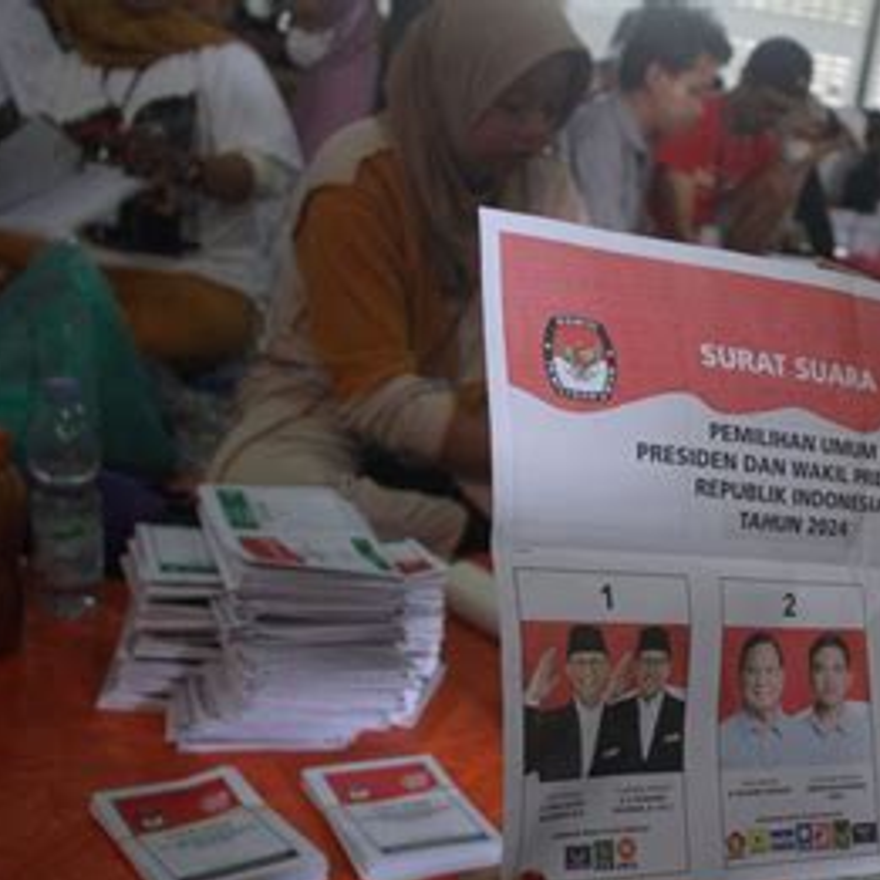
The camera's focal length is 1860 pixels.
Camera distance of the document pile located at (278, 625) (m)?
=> approximately 1.37 metres
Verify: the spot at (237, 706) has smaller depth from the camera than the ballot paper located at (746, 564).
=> no
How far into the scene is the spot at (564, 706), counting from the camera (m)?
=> approximately 0.98 metres
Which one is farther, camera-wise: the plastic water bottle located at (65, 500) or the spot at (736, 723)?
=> the plastic water bottle located at (65, 500)
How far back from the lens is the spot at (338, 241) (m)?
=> approximately 1.96 metres
